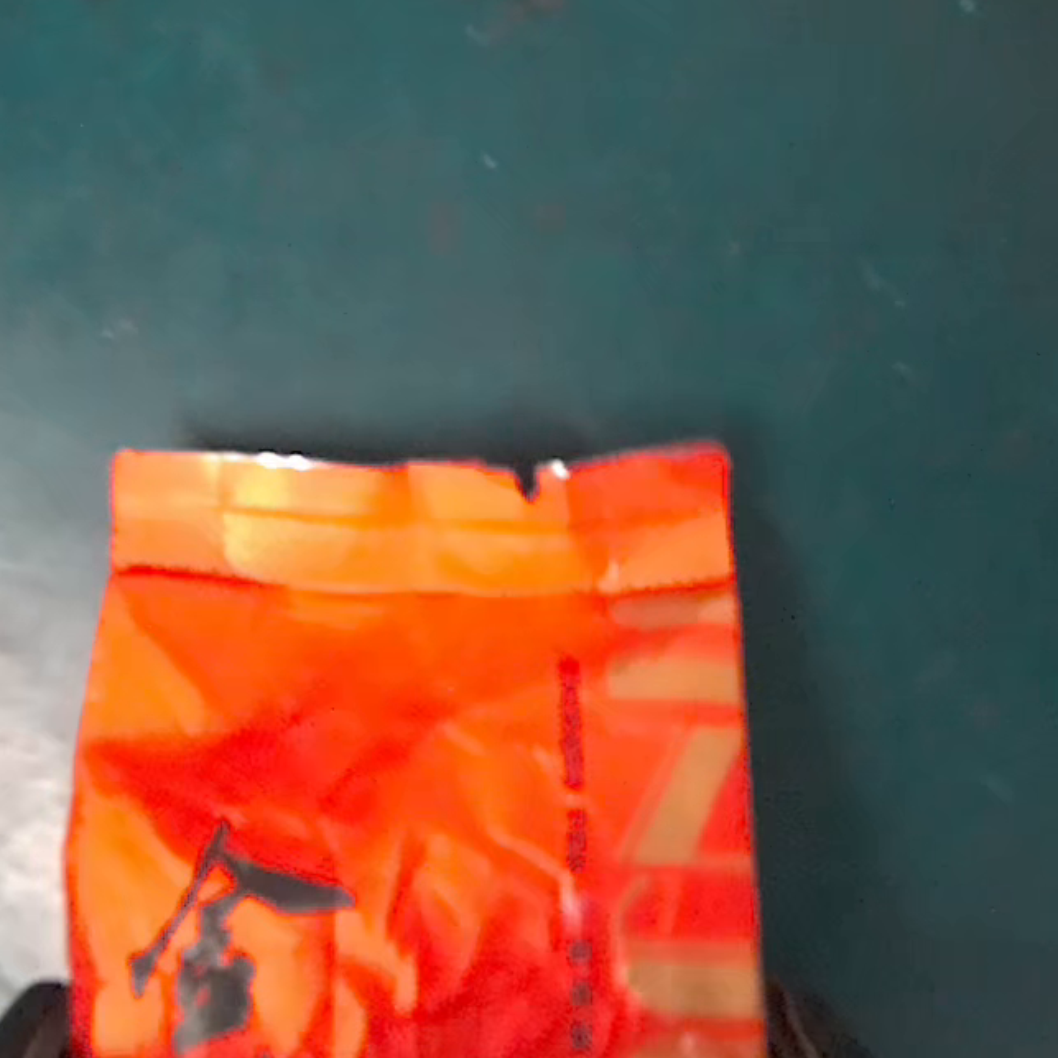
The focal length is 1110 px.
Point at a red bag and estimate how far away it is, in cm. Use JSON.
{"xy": [415, 915], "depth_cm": 7.7}
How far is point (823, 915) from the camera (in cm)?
10.3
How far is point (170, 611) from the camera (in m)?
0.09
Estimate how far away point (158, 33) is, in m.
0.12
